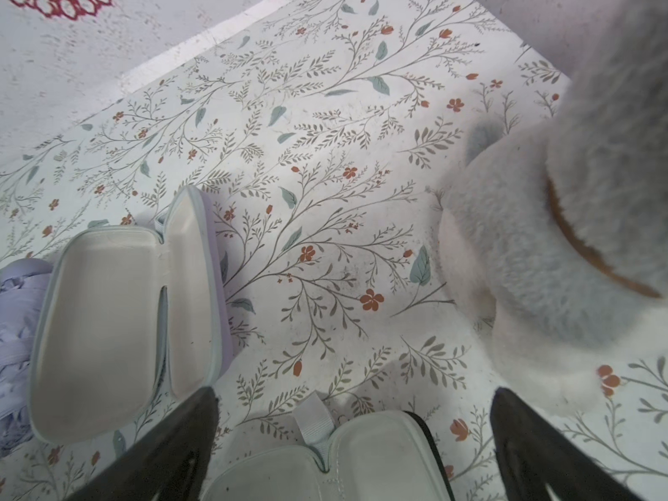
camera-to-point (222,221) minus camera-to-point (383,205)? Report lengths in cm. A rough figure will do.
5 cm.

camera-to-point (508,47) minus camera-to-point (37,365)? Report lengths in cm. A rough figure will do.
4 cm.

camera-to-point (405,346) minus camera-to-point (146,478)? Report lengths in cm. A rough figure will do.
15 cm.

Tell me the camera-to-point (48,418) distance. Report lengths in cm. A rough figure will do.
24 cm.

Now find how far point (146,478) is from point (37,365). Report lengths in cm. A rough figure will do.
27 cm.

